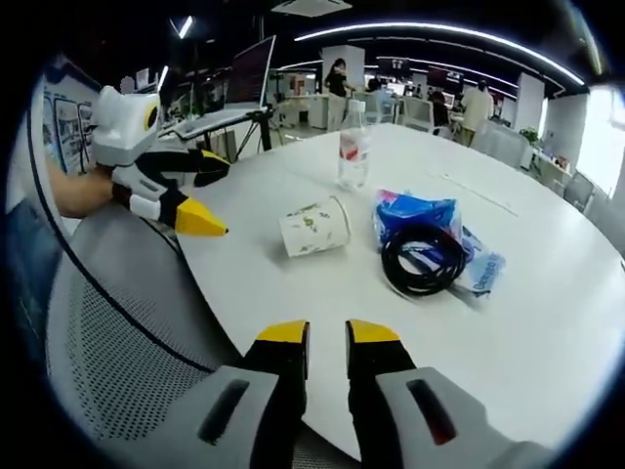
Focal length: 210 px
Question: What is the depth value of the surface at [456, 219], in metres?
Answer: 0.266 m

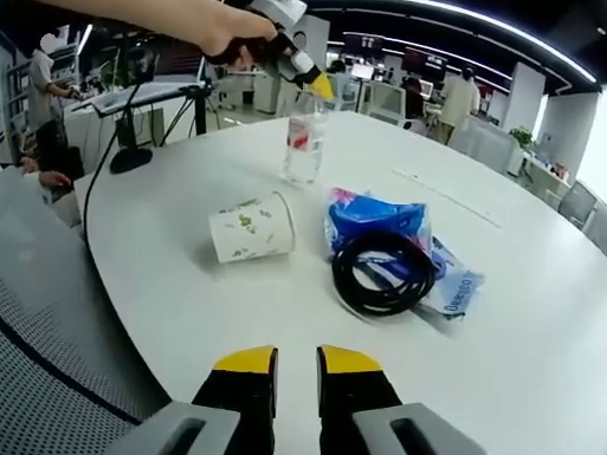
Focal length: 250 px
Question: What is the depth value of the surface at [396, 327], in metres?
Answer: 0.221 m

